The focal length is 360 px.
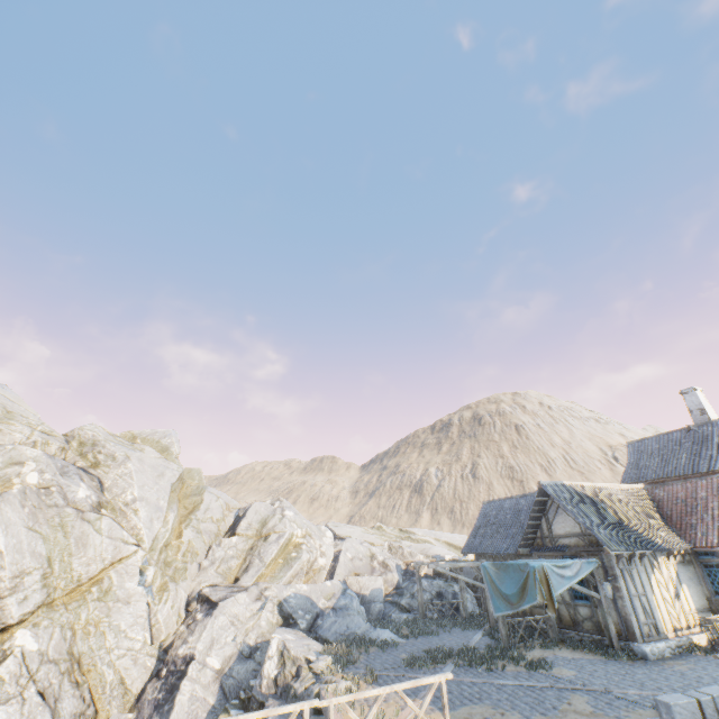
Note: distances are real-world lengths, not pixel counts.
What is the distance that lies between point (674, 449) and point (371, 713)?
25274 millimetres

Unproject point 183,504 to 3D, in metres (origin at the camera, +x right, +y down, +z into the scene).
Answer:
(-12.13, 10.03, 24.80)

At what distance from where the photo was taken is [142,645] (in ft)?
53.7

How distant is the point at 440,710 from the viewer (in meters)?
9.48

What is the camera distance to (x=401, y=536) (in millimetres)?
38438

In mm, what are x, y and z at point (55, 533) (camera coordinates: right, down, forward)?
(-14093, 8049, 16672)

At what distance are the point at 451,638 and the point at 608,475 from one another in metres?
74.8

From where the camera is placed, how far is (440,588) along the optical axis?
23.9 metres

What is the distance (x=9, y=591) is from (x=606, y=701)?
20.8 m

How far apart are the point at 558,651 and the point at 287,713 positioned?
10537 mm

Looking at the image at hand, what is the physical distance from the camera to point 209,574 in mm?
20578

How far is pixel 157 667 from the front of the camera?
1616cm

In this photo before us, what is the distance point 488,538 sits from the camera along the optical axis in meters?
21.5

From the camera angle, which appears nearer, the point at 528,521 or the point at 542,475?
the point at 528,521

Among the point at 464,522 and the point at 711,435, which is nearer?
the point at 711,435

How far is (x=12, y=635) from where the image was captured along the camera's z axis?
13.6m

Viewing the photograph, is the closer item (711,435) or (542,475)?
(711,435)

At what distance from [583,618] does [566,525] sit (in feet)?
11.7

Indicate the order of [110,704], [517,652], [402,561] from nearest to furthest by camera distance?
[517,652], [110,704], [402,561]

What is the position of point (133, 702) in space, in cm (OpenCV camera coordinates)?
(-944, 1431, 1499)

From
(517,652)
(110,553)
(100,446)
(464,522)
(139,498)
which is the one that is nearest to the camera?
(517,652)

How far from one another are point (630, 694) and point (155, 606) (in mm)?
19287

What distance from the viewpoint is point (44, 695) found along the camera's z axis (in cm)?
1313
